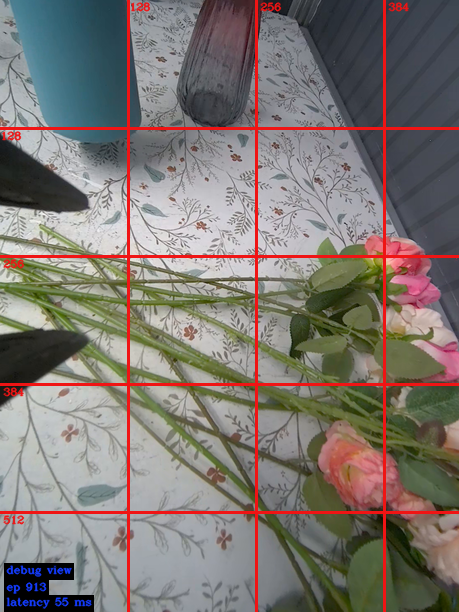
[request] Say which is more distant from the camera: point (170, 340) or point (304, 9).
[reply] Point (304, 9)
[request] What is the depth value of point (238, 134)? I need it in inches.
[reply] About 16.6 inches
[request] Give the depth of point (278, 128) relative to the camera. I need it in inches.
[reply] About 17.8 inches
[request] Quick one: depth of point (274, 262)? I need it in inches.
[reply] About 14.2 inches
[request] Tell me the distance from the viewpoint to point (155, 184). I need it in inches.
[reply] About 13.8 inches
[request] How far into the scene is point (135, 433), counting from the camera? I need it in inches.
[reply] About 10.3 inches
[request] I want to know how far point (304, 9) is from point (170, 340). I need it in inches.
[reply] About 35.4 inches
